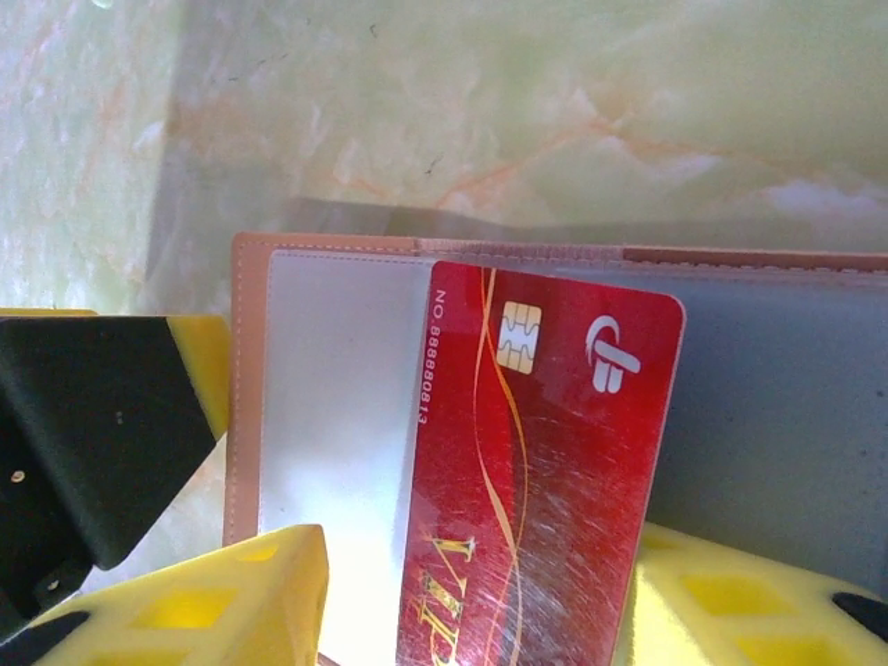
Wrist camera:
Moving the card holder at (x=247, y=416) so it sits at the white curled logo: farther from the camera, or closer to the camera?
Answer:
Closer.
Against the card holder at (x=247, y=416) as a reference, what is the depth of the red card relative to the camera? Answer farther or closer.
Answer:
Closer.
hey, in this photo is the card holder at (x=247, y=416) on the left or right side of the gold chip?
Answer:
Left.
Is the red card farther left than the robot hand?
Answer:
No.
To be placed on the red card, does the gold chip have to go down or up in the frame?
Answer:
Down.
